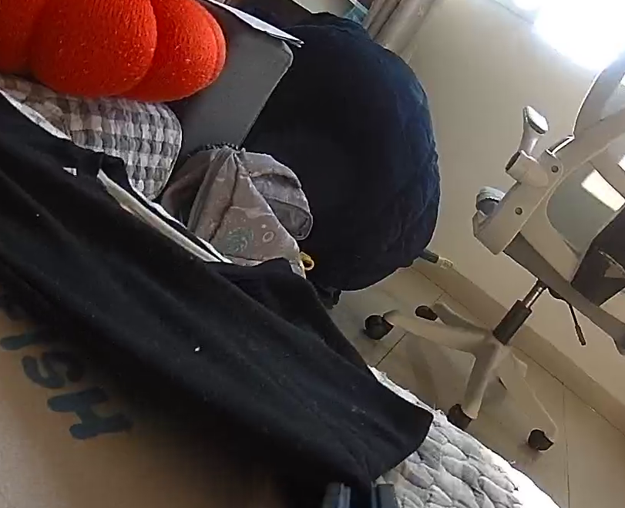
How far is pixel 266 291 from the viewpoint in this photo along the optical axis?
0.32 metres

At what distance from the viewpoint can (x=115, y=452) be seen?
0.17 meters

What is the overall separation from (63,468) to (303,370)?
122 mm

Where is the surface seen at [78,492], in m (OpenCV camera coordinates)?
(-0.071, 0.067, 0.149)

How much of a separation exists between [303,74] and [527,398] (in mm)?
977

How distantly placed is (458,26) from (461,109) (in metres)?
0.33

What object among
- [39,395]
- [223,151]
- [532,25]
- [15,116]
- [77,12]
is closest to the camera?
[39,395]

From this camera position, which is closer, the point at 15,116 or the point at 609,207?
the point at 15,116

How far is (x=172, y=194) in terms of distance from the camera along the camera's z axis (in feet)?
2.43

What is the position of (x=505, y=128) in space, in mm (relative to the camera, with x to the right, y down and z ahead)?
(701, -486, 2020)

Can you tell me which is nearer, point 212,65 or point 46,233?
point 46,233

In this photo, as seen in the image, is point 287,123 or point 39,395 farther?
point 287,123

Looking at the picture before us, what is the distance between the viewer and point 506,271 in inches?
82.29

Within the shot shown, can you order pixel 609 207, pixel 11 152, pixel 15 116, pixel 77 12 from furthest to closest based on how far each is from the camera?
pixel 609 207 → pixel 77 12 → pixel 15 116 → pixel 11 152

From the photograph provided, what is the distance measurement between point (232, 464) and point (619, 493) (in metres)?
1.66

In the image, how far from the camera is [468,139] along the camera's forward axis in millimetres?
2073

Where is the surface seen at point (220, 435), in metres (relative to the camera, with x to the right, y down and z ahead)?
(-0.031, 0.059, 0.181)

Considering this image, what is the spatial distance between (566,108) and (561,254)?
106.2 centimetres

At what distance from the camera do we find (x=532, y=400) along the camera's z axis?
1395 millimetres

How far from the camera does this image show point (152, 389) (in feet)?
0.61

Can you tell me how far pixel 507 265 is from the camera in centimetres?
209.2

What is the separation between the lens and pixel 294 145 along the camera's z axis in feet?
3.63

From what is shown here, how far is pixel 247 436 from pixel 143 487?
38 mm
